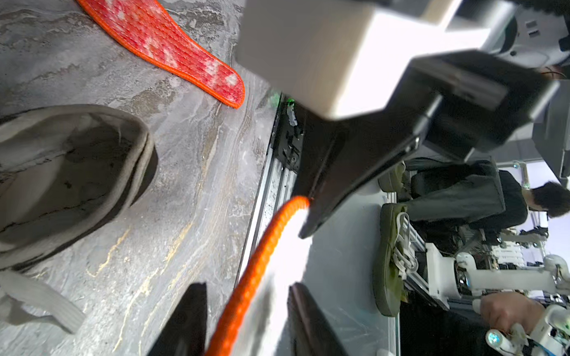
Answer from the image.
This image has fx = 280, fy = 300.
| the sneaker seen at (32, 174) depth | 17.7 cm |
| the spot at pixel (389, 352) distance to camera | 64.2 cm |
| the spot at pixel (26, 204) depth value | 17.4 cm |
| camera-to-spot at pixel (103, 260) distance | 22.9 cm |
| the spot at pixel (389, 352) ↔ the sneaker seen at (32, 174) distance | 68.8 cm |
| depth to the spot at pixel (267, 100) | 44.1 cm |
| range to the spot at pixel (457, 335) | 82.6 cm |
